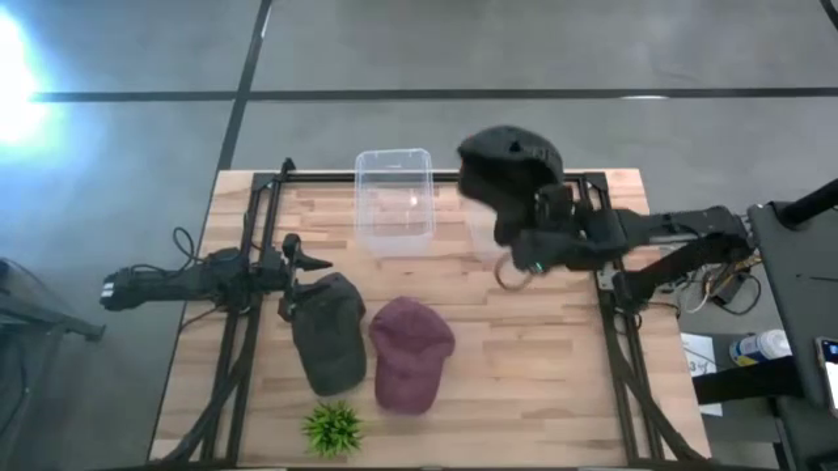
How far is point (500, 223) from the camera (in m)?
0.725
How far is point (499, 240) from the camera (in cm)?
74.3
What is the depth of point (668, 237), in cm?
61.6
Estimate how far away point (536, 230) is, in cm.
74.0
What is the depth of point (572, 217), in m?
0.642
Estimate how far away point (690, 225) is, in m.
0.620
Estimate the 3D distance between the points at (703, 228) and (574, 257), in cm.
19.6
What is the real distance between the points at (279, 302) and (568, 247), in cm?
54.9
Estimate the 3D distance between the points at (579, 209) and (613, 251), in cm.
17.0
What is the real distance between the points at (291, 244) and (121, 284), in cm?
34.9
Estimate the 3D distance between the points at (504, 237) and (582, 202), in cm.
16.0
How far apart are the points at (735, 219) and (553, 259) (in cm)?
32.8
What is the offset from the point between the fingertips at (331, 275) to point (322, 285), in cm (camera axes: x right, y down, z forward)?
-1.5, 2.0, -2.1
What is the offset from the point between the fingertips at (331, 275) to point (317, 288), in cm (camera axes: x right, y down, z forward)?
-2.4, 2.4, -2.6
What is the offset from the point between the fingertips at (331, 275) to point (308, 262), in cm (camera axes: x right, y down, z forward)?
-5.1, -2.8, 0.2
